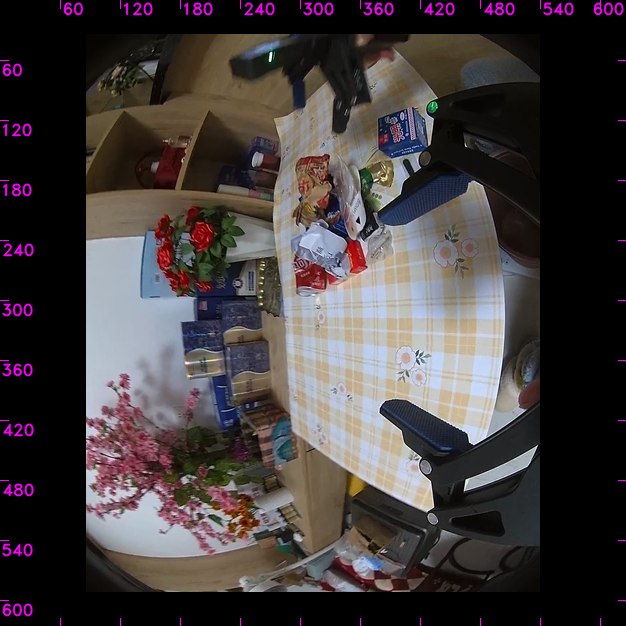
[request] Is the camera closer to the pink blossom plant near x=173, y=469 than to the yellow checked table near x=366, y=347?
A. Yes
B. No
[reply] B
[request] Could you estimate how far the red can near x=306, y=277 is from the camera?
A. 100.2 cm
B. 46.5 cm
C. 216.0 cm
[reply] B
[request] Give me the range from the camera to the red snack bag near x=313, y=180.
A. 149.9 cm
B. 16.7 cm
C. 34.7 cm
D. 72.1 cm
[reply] C
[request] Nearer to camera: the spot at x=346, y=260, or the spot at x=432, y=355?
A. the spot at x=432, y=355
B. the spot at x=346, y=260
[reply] A
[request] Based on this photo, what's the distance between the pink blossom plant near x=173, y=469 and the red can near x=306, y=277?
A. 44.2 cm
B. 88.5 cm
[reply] B
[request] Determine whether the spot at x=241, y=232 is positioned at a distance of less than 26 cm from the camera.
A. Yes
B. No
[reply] B
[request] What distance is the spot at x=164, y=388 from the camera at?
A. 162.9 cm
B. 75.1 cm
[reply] B
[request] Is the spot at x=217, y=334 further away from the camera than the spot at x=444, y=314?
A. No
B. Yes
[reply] B
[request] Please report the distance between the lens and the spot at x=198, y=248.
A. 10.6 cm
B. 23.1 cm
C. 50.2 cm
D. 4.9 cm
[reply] C
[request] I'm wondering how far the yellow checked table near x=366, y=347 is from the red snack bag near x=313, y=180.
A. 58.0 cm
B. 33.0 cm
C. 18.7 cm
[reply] B
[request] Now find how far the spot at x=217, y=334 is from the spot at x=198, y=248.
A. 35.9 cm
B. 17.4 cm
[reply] A
